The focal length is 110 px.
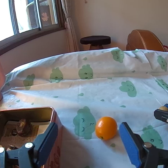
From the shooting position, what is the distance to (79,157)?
0.132 meters

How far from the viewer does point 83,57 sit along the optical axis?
336 millimetres

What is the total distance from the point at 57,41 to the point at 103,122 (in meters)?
1.988

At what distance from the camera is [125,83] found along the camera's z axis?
0.280 m

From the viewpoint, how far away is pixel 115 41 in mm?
2203

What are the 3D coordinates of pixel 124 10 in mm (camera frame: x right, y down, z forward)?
(840, -1615, 1749)

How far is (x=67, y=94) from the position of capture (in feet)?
0.871

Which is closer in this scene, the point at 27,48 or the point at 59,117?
the point at 59,117

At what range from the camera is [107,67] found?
0.316 metres

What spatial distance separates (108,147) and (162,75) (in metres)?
0.316

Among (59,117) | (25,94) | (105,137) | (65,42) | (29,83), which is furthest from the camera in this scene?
(65,42)

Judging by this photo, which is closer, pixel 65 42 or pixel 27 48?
pixel 27 48

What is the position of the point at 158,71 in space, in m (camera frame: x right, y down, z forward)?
(0.255, -0.050, 0.301)

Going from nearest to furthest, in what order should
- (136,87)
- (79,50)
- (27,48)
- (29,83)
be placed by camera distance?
(136,87), (29,83), (27,48), (79,50)

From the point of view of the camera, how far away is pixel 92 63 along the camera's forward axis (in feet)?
1.067

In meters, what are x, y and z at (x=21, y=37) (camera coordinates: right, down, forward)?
(-0.830, -0.652, 1.145)

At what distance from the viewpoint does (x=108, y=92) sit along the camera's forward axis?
25.7 cm

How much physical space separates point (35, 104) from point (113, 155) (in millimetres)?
216

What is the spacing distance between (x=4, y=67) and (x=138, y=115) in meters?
1.251

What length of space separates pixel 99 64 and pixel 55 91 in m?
0.153

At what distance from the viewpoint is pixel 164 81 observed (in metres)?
0.268

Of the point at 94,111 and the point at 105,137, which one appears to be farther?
the point at 94,111

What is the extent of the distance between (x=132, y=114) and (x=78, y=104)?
11.7cm
